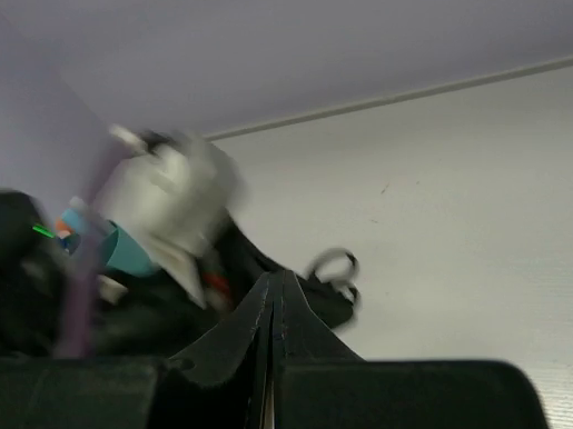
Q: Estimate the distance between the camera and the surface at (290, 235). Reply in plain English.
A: Its depth is about 594 mm.
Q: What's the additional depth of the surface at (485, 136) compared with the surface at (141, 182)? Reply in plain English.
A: I'd say 374 mm.
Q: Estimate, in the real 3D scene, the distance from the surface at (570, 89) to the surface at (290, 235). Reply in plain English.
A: It comes to 401 mm.
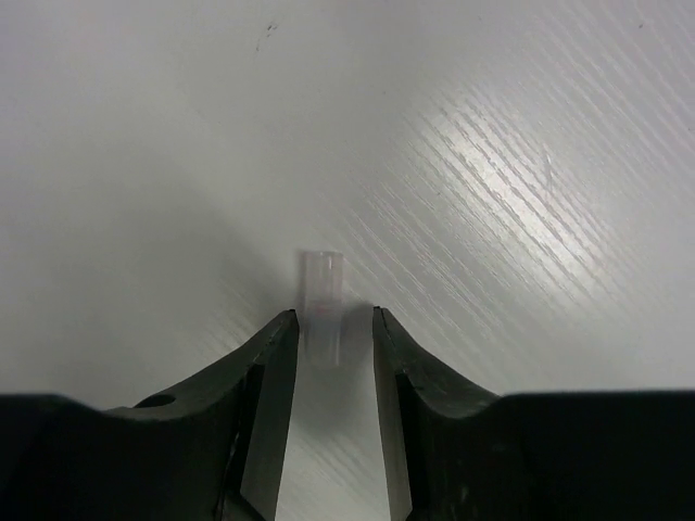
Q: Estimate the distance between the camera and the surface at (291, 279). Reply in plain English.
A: Its depth is about 149 mm.
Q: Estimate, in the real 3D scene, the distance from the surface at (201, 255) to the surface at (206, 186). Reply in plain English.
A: It comes to 23 mm.
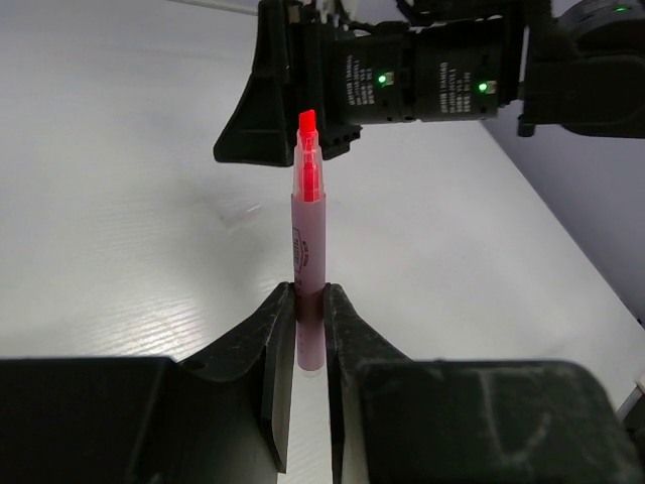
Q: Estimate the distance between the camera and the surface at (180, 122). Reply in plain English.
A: Its depth is about 404 mm.
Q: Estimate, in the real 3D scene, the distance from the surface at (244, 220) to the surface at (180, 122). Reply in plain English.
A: It comes to 130 mm.
